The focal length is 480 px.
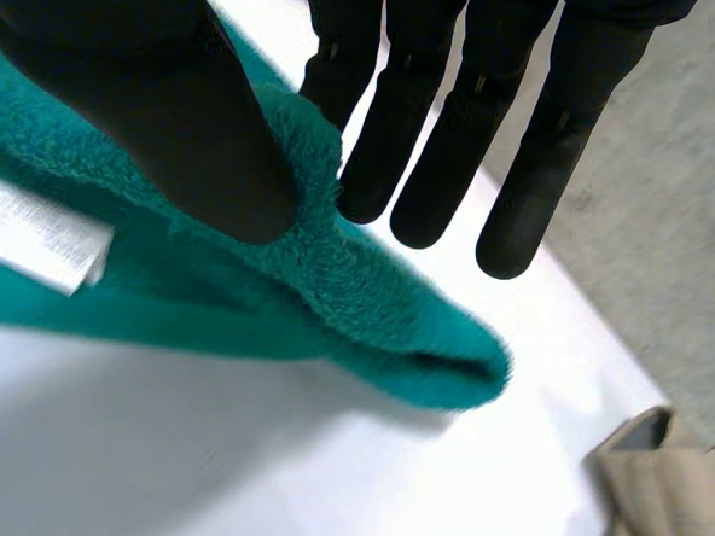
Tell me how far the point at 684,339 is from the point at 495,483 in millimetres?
430

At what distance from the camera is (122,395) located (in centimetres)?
17.1

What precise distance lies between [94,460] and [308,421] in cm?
8.4

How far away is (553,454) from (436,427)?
0.347 ft

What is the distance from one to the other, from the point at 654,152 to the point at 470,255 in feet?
0.946

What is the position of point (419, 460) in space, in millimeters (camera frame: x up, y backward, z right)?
(-95, -235, 31)

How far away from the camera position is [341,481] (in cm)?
20.3

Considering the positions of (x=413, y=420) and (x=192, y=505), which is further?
(x=413, y=420)

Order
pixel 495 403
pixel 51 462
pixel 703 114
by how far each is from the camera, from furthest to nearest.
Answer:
pixel 703 114
pixel 495 403
pixel 51 462

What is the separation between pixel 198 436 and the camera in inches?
7.00

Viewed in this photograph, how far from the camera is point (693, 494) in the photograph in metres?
0.260

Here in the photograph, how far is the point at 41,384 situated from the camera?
0.161m

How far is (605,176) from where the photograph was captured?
57.6cm

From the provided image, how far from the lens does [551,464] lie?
0.979 ft

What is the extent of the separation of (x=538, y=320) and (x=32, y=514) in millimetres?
403

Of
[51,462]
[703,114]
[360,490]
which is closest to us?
[51,462]

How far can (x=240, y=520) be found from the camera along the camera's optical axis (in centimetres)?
17.0

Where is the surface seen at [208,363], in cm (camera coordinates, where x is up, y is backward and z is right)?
(-4.0, -19.8, -6.2)

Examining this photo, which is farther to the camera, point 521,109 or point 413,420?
point 521,109

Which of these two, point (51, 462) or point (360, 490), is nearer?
point (51, 462)

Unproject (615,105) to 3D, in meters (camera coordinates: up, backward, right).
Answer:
(0.193, -0.558, 0.306)

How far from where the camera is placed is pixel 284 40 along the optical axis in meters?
0.463

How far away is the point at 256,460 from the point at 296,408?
0.030 metres
